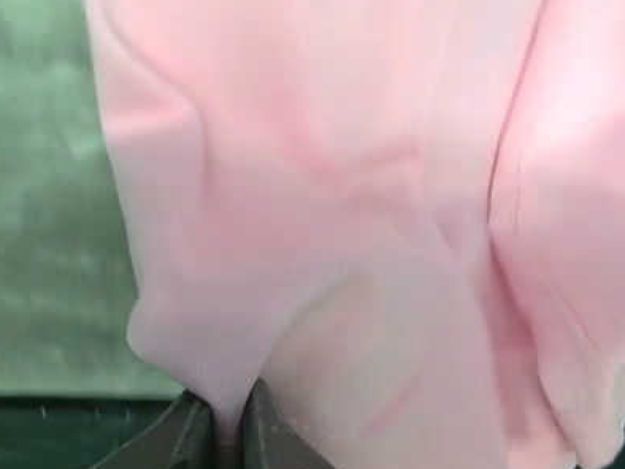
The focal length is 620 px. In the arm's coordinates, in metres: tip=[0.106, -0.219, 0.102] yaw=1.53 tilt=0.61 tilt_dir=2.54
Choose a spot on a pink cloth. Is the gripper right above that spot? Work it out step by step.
Pink cloth: pixel (397, 165)
Where the gripper would land: (154, 276)
Error right in the image ~ 0.093 m
Error up in the image ~ 0.039 m
Image right, in the arm's axes = (cos(yaw), sin(yaw)) = (cos(1.53), sin(1.53)) = (0.041, 0.999)
Image up, in the arm's axes = (-sin(yaw), cos(yaw)) = (-0.999, 0.041)
Move = error right * image right + error up * image up = 0.093 * (0.041, 0.999) + 0.039 * (-0.999, 0.041) = (-0.035, 0.095) m
Target = tip + move = (0.106, -0.219) + (-0.035, 0.095) = (0.071, -0.124) m
Distance to move = sqrt((-0.035)**2 + 0.095**2) = 0.101 m
Lined up (within 0.02 m)? 0.101 >= 0.02, so no
